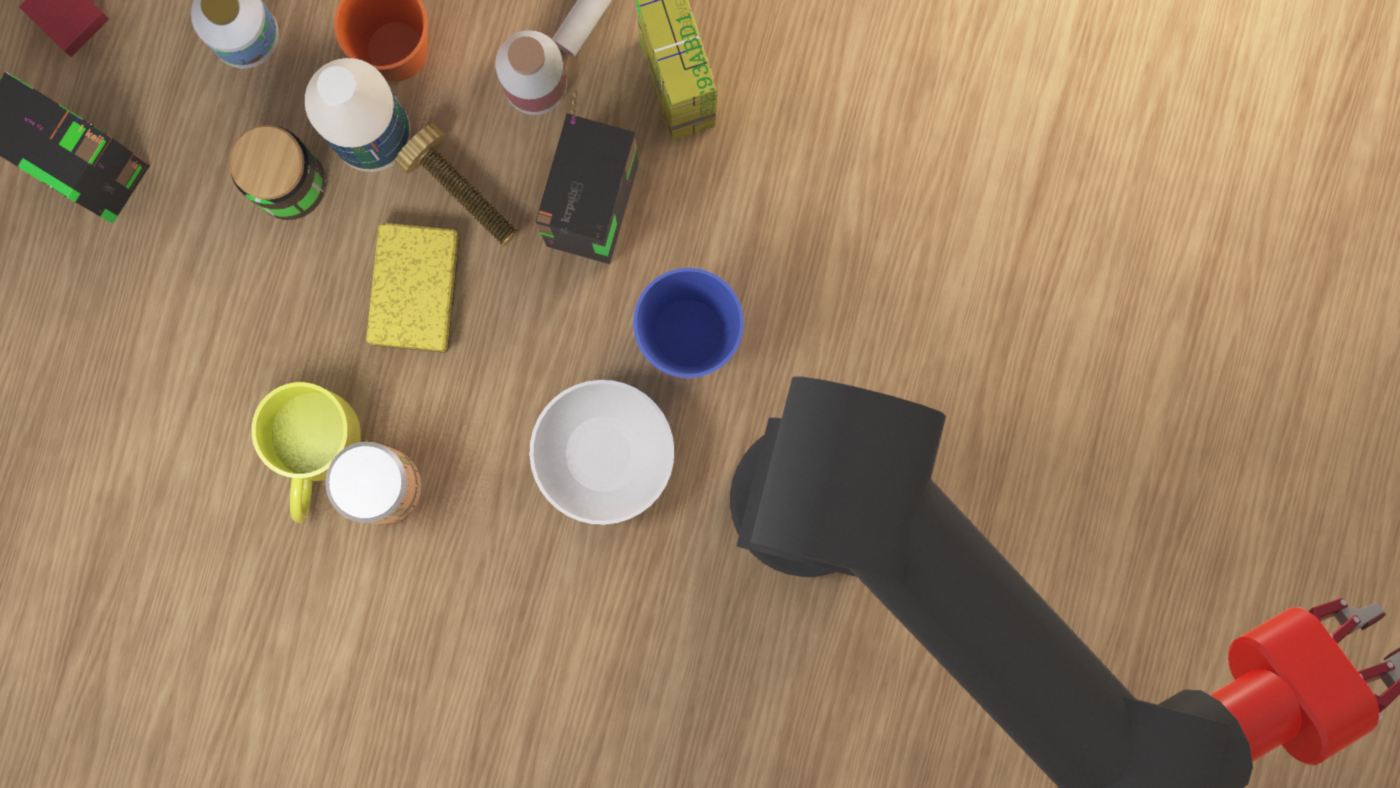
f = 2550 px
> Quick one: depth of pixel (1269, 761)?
2.18 metres
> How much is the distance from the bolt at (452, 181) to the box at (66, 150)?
0.33 metres
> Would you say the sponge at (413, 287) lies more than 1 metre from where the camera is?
Yep
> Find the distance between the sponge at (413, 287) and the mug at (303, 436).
0.16 metres
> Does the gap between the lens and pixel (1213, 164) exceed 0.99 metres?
Yep
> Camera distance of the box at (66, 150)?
2.05 metres
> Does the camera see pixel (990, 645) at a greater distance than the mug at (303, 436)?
Nope
